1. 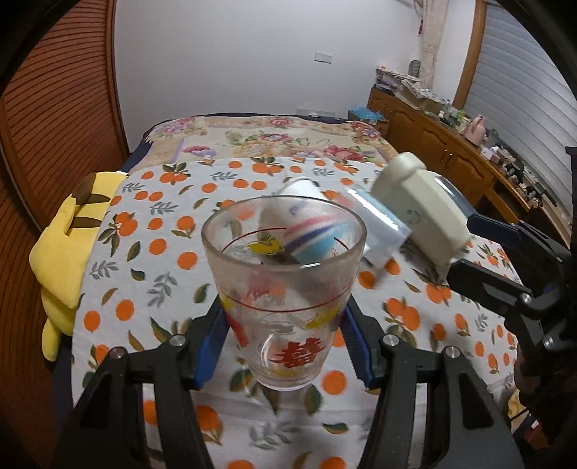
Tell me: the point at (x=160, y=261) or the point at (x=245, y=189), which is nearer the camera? The point at (x=160, y=261), it seems.
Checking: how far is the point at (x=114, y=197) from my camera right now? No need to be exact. Close to 0.24 metres.
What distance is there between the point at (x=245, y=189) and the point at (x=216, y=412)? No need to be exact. Best guess: 0.25 metres.
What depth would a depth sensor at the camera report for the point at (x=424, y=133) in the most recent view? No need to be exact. Maybe 1.34 metres.
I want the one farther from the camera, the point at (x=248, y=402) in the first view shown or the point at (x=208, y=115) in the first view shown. The point at (x=208, y=115) in the first view shown, by depth.
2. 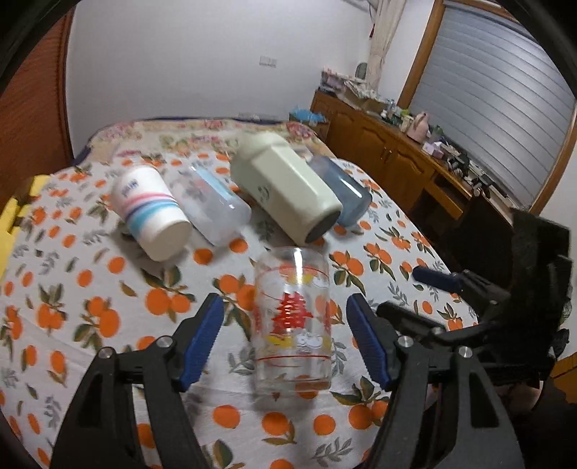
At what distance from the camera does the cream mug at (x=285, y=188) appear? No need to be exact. I'd estimate 0.23 metres.
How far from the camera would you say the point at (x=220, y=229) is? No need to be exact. 0.21 metres or so.
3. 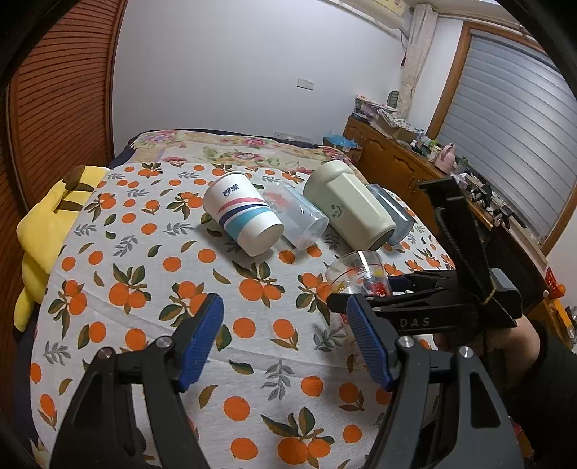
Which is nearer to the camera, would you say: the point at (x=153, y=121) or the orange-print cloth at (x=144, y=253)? Should be the orange-print cloth at (x=144, y=253).
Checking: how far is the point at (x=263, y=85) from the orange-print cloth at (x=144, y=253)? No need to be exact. Around 2.09 metres, point to point.
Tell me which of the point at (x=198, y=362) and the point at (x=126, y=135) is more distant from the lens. The point at (x=126, y=135), I'd say.
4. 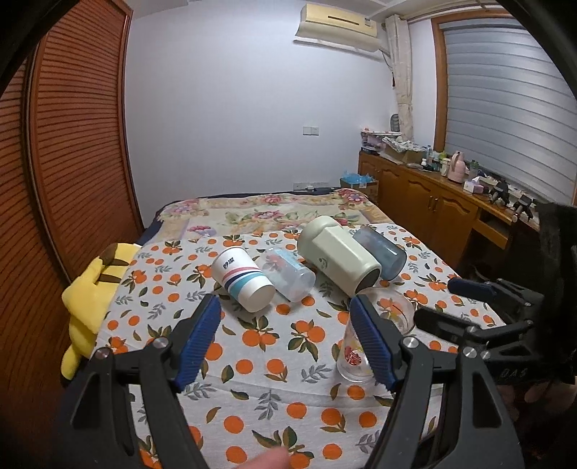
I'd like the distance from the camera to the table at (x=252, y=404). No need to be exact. I'd estimate 0.19 metres.
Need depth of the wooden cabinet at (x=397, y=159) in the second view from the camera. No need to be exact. Roughly 1.34 metres.
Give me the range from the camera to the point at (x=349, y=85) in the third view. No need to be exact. It's roughly 1.87 metres from the lens.
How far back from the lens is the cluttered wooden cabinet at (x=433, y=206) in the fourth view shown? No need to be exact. Somewhere near 1.39 metres.
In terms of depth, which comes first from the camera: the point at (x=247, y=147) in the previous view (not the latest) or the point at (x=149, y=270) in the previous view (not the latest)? I'd say the point at (x=149, y=270) in the previous view (not the latest).
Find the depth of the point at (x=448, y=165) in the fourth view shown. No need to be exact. 1.34 metres, roughly.
